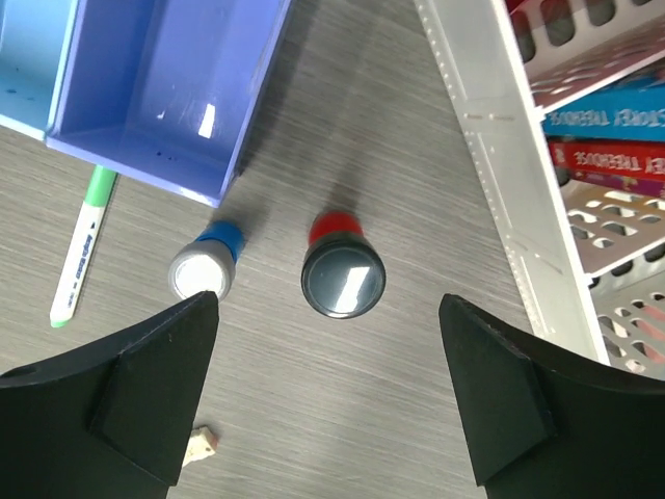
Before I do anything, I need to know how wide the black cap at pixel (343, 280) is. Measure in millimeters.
About 40 mm.
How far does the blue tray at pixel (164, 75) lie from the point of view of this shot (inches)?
About 9.0 in.
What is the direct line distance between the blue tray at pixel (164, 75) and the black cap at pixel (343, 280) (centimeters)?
About 15.6 cm.
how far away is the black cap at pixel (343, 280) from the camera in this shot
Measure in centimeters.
About 19.6 cm.
